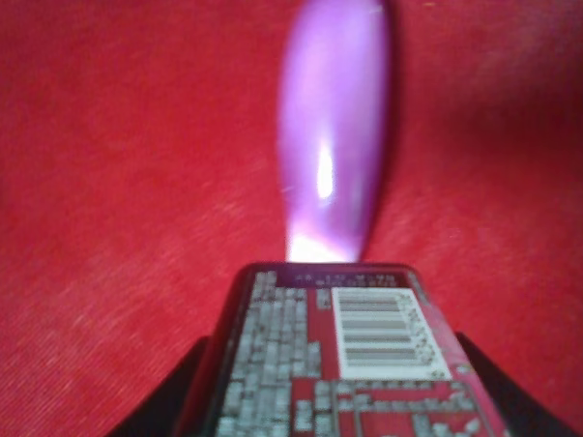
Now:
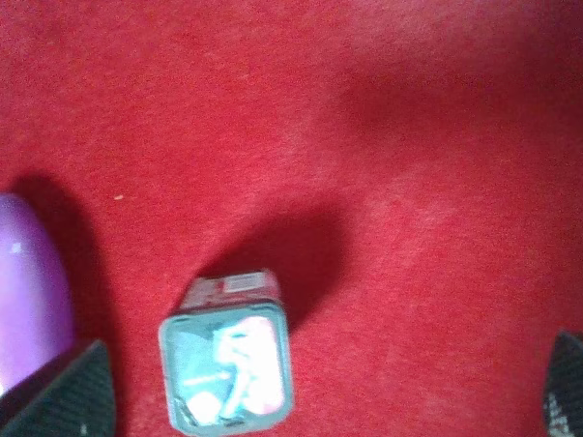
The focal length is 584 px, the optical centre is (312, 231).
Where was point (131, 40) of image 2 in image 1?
out of view
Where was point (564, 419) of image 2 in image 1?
on the gripper
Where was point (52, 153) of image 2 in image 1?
out of view
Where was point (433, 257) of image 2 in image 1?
out of view
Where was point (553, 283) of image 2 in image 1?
out of view
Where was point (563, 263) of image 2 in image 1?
out of view
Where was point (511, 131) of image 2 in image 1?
out of view
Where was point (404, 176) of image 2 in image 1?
out of view
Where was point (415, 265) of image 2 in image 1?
out of view
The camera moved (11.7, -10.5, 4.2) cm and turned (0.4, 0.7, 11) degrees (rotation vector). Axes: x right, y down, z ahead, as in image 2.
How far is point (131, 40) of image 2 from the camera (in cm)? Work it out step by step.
Same point in image 1: out of view, so can't triangulate
Depth by eye: about 25.5 cm
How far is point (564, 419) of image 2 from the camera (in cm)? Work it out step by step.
Same point in image 1: it moves with the camera, so can't triangulate
Depth by eye: about 10.7 cm
